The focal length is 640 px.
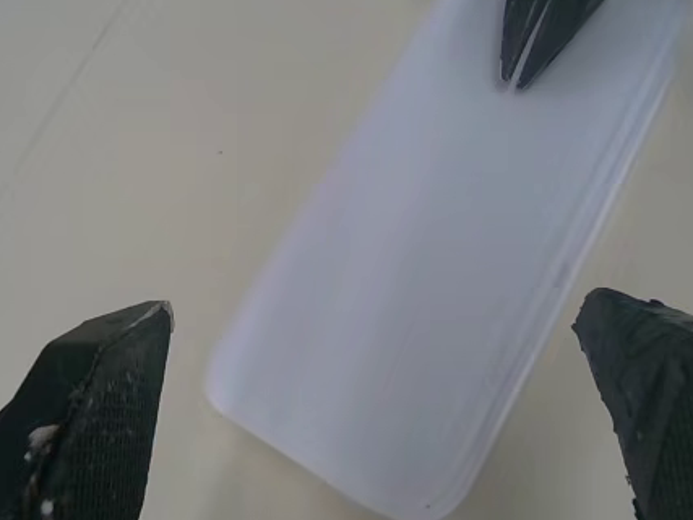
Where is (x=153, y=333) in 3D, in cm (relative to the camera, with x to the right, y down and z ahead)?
(-2.8, 1.1, 9.2)

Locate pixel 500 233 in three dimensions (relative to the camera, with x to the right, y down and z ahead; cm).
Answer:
(5.1, -0.9, 21.6)

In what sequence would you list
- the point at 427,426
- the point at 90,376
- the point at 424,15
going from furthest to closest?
1. the point at 424,15
2. the point at 427,426
3. the point at 90,376

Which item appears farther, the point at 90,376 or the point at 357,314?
the point at 357,314

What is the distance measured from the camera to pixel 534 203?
0.217 meters

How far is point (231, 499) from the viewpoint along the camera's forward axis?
0.665ft

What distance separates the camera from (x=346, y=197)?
0.231 meters

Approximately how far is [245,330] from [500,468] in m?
0.094

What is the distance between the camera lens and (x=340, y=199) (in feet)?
0.759

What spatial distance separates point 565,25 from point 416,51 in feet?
0.191

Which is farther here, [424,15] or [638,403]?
[424,15]

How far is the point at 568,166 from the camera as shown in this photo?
0.220 meters

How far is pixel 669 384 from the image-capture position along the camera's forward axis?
0.253ft

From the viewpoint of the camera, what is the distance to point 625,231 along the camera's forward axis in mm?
208

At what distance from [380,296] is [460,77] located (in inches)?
3.52

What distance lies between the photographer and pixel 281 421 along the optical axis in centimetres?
20.9

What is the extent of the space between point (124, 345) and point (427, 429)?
134 mm

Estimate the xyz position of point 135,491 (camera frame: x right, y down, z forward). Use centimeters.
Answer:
(-2.8, 3.0, 8.3)

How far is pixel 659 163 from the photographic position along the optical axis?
0.215m

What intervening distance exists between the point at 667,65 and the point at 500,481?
155mm

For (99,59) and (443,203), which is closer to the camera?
(443,203)

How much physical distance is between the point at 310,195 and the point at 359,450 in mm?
92

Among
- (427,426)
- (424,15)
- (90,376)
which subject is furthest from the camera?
(424,15)
